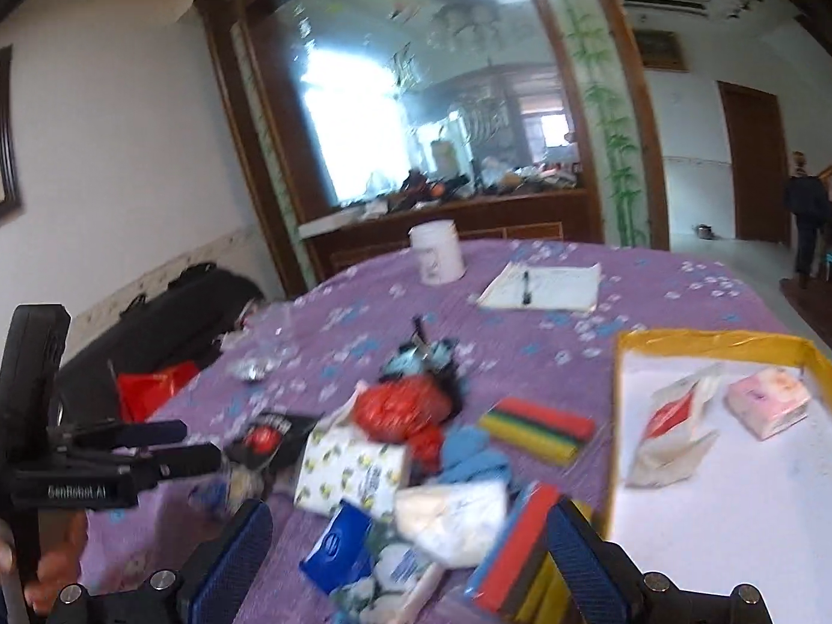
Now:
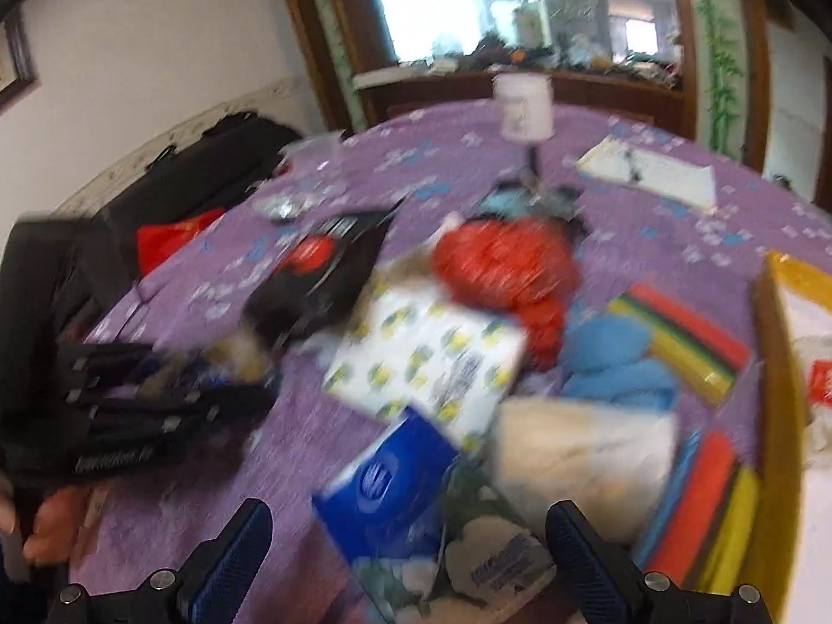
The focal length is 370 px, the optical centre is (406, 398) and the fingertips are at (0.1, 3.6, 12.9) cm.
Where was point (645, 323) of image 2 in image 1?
[505, 425]
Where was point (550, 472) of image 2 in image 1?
[427, 528]
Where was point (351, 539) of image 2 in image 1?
[324, 580]
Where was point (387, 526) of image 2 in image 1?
[343, 567]
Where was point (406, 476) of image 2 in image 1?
[348, 535]
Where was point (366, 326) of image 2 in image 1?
[313, 462]
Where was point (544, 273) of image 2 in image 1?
[420, 413]
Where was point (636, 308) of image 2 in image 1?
[500, 416]
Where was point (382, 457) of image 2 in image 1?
[333, 531]
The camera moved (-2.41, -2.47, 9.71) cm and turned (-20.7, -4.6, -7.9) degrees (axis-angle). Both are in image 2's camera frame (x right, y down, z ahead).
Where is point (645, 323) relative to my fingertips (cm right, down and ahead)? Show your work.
In image 1: (505, 425)
Lens distortion: too large to triangulate
Estimated depth ≈ 16.0 cm
Right of the camera ≈ 12.4 cm
Down from the camera ≈ -3.9 cm
Offset = (right, down, depth) - fingertips = (12.4, -3.9, 16.0) - (0.1, 3.6, 12.9) = (12.3, -7.5, 3.1) cm
Would closing now pinch that exact spot? no
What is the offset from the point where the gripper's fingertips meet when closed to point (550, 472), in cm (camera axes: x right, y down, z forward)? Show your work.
In image 1: (427, 528)
Lens distortion: too large to triangulate
Estimated depth ≈ 11.5 cm
Right of the camera ≈ 4.8 cm
Down from the camera ≈ 2.4 cm
Offset = (right, down, depth) - fingertips = (4.8, 2.4, 11.5) - (0.1, 3.6, 12.9) = (4.7, -1.2, -1.4) cm
Would closing now pinch that exact spot? maybe
